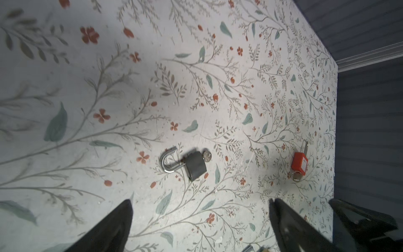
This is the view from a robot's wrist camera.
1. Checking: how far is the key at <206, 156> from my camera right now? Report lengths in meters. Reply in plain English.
The camera is 0.226 m from the key at <206, 156>.
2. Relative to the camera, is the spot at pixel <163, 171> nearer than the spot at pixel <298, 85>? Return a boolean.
true
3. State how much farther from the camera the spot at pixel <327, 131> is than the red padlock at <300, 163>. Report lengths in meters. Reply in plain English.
Roughly 0.169 m.
